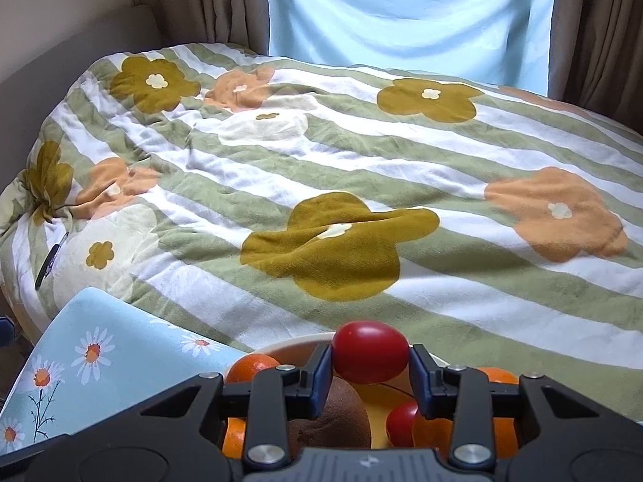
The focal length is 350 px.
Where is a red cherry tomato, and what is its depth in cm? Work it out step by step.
Pixel: (370, 352)
Edge pixels: (370, 321), (370, 383)
Size in the image = 383 - 321 = 62 px
True size ≈ 2.5 cm
Depth = focal length · true size / size in the image = 350 · 2.5 / 62 = 14.1 cm
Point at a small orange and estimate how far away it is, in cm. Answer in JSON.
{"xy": [239, 367], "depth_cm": 17.2}
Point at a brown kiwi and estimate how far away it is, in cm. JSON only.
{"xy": [341, 427], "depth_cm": 16.7}
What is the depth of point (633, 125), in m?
0.902
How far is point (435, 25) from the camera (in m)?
1.055
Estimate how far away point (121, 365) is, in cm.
22.7
